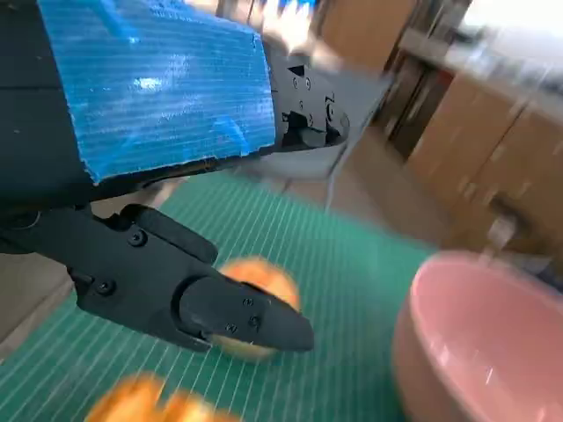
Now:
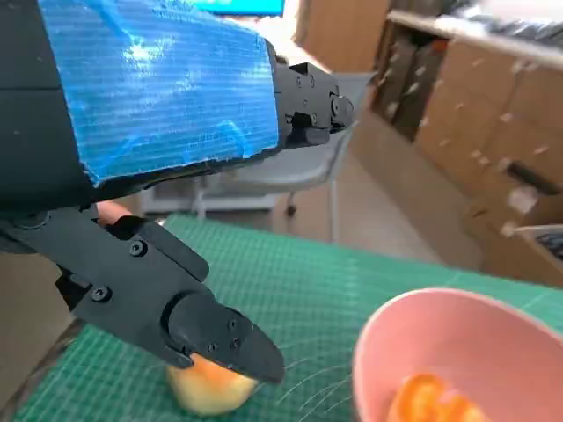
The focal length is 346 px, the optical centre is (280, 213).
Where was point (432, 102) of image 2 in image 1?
[430, 126]
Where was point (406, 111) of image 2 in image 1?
[404, 131]
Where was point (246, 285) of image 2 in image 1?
[274, 243]
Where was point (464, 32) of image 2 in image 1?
[469, 69]
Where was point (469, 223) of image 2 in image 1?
[450, 246]
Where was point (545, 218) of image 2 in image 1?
[523, 247]
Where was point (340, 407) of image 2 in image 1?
[367, 362]
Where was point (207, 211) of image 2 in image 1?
hidden
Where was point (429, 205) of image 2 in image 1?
[415, 223]
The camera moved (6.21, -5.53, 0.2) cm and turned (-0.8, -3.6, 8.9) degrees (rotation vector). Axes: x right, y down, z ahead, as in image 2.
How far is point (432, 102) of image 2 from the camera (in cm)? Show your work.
In image 1: (430, 126)
Lens distortion: small
With the camera's turn undone = (430, 126) rotated by (0.8, 3.6, -8.9) degrees = (441, 94)
Shift in x = 441 - 432 = 9 px, too small to triangulate
Estimated depth ≈ 250.3 cm
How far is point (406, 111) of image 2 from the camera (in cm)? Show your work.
In image 1: (404, 131)
Lens distortion: small
With the camera's turn undone = (404, 131) rotated by (0.8, 3.6, -8.9) degrees = (414, 103)
Shift in x = 414 - 406 = 8 px, too small to triangulate
Estimated depth ≈ 286.5 cm
